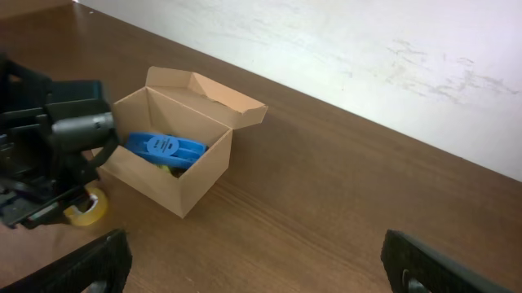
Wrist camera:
the yellow tape roll at (82, 219) less than 20 cm from the end effector fingertips
(yes/no)
Answer: No.
